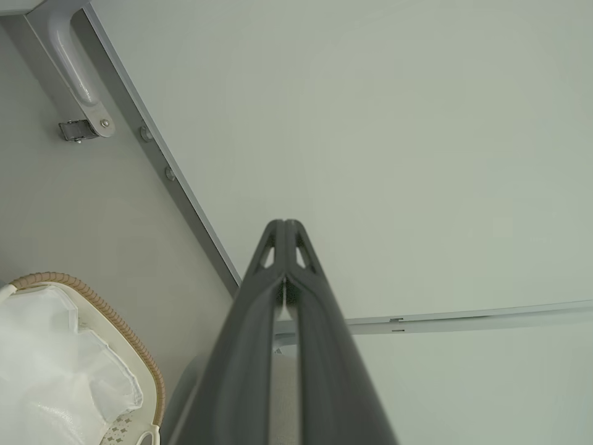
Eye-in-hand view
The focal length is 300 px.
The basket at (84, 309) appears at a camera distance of 35.7 centimetres.
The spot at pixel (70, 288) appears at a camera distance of 32.7 centimetres.
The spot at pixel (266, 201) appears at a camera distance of 68.2 centimetres.
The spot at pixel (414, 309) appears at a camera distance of 82.3 centimetres.
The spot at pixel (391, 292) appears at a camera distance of 79.6 centimetres.
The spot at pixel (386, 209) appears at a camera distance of 65.2 centimetres.
